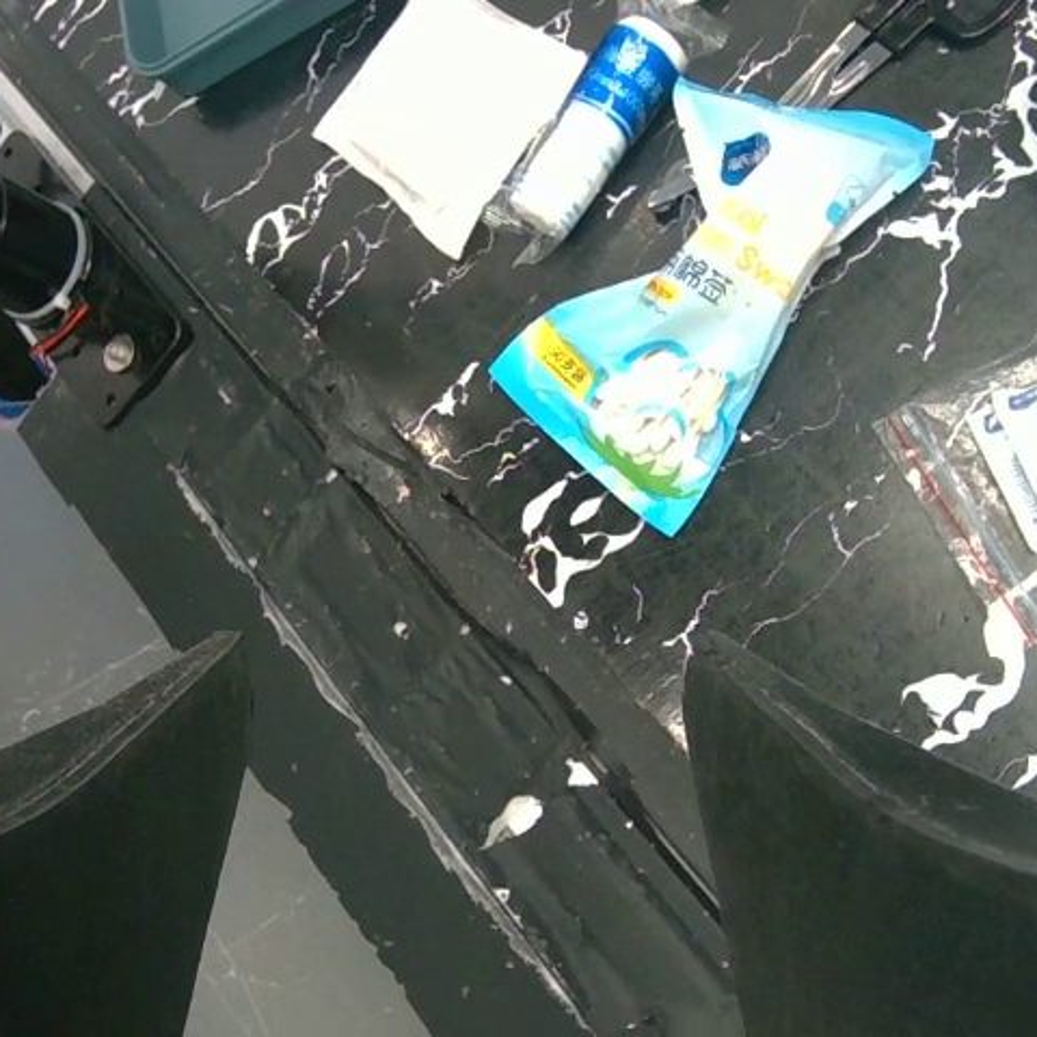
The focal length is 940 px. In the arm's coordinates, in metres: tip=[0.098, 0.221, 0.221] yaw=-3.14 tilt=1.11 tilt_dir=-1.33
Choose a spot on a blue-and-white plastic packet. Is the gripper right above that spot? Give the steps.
Blue-and-white plastic packet: pixel (631, 372)
Where the gripper would land: (719, 676)
Offset right in the image: about -0.019 m
Offset up in the image: about 0.107 m
Image right, in the arm's axes = (cos(yaw), sin(yaw)) = (cos(-3.14), sin(-3.14)) = (-1.000, -0.002)
Image up, in the arm's axes = (-sin(yaw), cos(yaw)) = (0.002, -1.000)
Move = offset right * image right + offset up * image up = -0.019 * (-1.000, -0.002) + 0.107 * (0.002, -1.000) = (0.019, -0.107) m
Goal = tip + move = (0.098, 0.221) + (0.019, -0.107) = (0.117, 0.114) m
Length of the move = sqrt(0.019^2 + (-0.107)^2) = 0.109 m
Lined up (within 0.02 m)? 0.109 >= 0.02, so no
